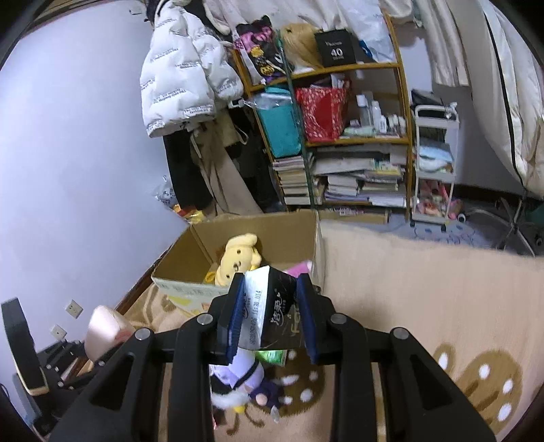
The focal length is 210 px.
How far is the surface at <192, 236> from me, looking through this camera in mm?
390

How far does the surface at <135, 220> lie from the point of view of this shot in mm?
1028

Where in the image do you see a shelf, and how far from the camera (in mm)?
<403, 102>, 631 mm

